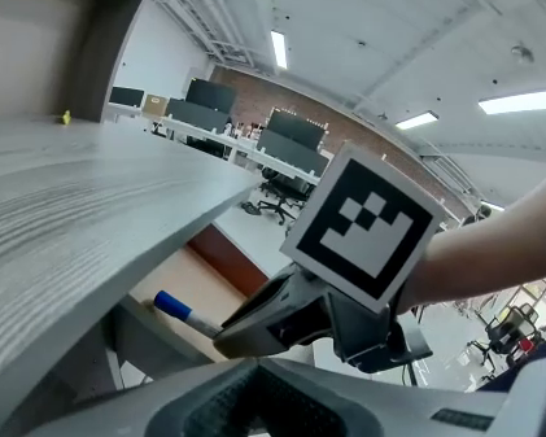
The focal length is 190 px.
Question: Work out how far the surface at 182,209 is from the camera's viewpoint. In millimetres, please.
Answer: The camera is 89mm from the surface at 182,209.

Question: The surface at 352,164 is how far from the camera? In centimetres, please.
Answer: Depth: 9.1cm.

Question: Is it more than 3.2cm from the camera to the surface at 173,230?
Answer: Yes.

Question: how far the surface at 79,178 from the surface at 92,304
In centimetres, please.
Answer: Straight line: 7.5cm.

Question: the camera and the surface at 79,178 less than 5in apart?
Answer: Yes.

